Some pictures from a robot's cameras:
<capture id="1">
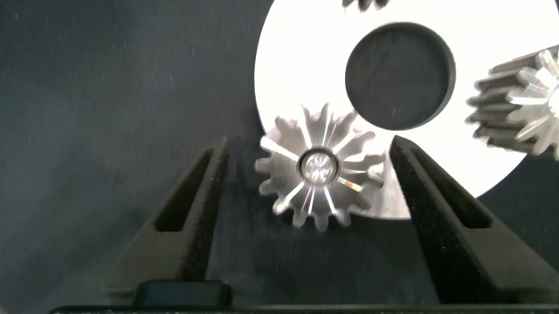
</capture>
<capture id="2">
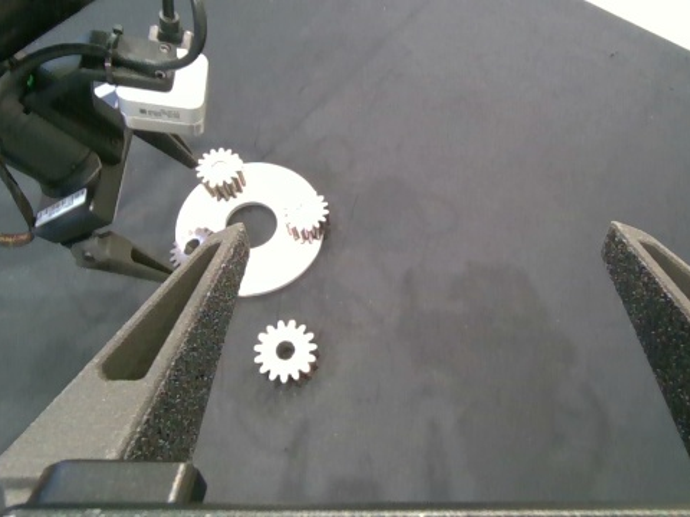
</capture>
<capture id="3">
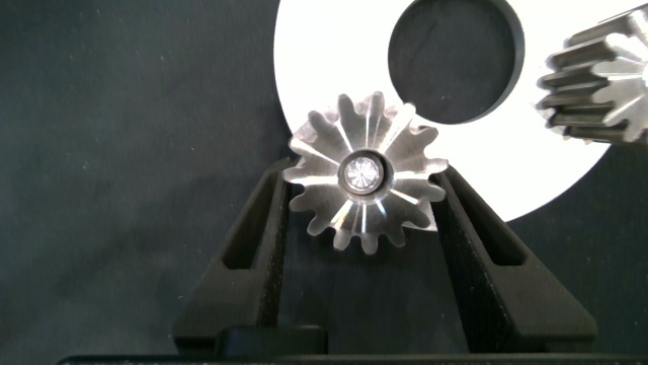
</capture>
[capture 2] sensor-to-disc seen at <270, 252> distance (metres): 0.441
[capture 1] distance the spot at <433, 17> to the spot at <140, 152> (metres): 0.166
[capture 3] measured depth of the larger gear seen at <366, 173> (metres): 0.098
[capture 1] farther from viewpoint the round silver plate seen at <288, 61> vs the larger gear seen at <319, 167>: round silver plate
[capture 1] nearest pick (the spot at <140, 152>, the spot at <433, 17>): spot at <433, 17>
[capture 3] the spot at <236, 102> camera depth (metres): 0.140
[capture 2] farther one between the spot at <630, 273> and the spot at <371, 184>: spot at <371, 184>
